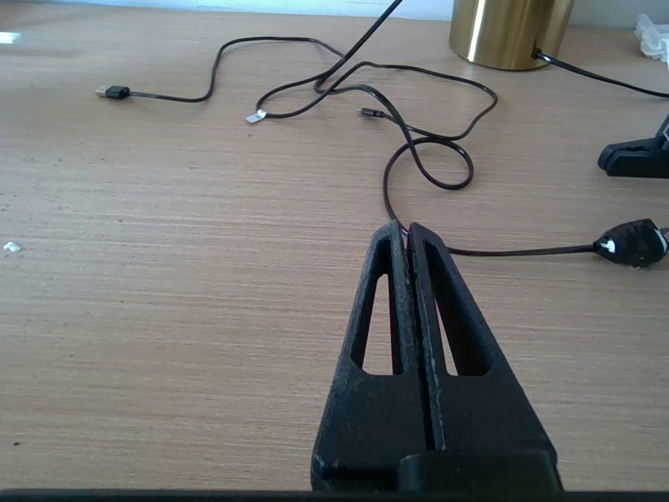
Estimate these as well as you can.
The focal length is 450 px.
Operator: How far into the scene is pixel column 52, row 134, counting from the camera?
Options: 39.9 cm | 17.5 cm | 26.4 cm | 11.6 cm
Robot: 39.9 cm
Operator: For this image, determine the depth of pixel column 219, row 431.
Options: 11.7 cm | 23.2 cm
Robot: 23.2 cm
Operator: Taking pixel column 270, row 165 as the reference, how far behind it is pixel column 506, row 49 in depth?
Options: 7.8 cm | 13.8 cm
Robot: 7.8 cm
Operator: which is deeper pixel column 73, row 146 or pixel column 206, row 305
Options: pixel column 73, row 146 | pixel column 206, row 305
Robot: pixel column 73, row 146
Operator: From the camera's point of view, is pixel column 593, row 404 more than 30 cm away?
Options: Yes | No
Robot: No
